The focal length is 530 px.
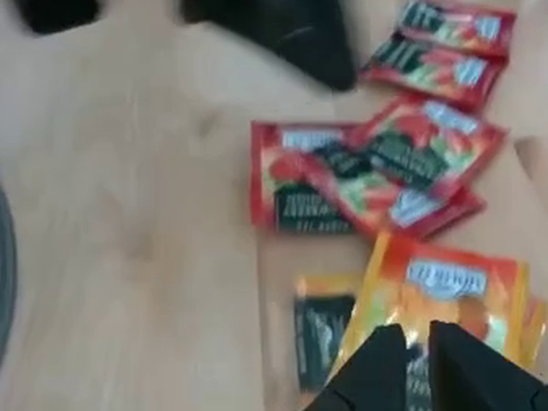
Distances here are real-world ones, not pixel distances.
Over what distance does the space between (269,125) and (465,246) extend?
0.12 metres

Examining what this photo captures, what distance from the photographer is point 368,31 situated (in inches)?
14.04

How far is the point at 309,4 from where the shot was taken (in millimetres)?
197

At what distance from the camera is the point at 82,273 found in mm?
244

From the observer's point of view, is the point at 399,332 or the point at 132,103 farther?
the point at 132,103

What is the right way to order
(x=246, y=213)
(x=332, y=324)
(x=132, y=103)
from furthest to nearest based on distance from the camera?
1. (x=132, y=103)
2. (x=246, y=213)
3. (x=332, y=324)

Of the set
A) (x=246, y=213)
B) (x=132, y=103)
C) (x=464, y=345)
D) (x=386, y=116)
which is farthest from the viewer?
(x=132, y=103)

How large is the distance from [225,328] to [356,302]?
5.5 cm

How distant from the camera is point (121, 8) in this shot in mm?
390

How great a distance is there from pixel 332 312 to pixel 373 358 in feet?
0.43

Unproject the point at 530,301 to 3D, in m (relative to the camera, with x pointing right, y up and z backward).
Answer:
(0.106, -0.039, -0.202)

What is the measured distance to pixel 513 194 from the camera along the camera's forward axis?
25.3 cm

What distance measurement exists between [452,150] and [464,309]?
10.3 cm

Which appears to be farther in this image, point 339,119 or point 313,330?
point 339,119

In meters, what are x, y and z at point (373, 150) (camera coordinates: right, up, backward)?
(0.051, 0.028, -0.268)

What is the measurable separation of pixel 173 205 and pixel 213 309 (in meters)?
0.06

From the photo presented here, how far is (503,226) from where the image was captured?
0.788 ft

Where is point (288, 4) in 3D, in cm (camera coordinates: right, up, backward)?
(0.6, 7.2, -19.7)

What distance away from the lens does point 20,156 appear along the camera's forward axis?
29.7 cm

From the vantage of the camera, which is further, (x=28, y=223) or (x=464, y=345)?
(x=28, y=223)

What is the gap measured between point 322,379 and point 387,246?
0.205 feet

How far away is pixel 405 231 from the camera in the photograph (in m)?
0.23

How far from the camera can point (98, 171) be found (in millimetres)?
286
